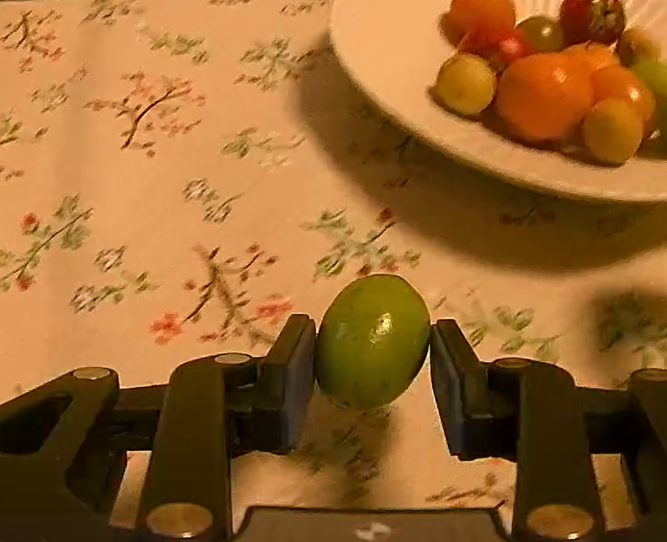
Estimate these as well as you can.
(1) Guess how far the floral cloth seen at (45,156) is from the lens. Report lengths in mm. Roughly is fine. Tell me briefly.
Solution: About 253 millimetres.
(2) Guess how far the white plate seen at (391,43) is from the lens. Report lengths in mm. Roughly is fine. Tell me briefly.
Solution: About 289 millimetres.
(3) Guess how far the green fruit seen at (372,339) is from the lens. Report lengths in mm. Roughly is fine. Tell me briefly.
Solution: About 146 millimetres.
(4) Guess how far the spot at pixel (434,179) is from the lens. Report lengths in mm. Roughly is fine. Tell me briefly.
Solution: About 262 millimetres.
(5) Guess how far the spot at pixel (479,16) is from the lens. Report lengths in mm. Roughly is fine. Tell me briefly.
Solution: About 299 millimetres.
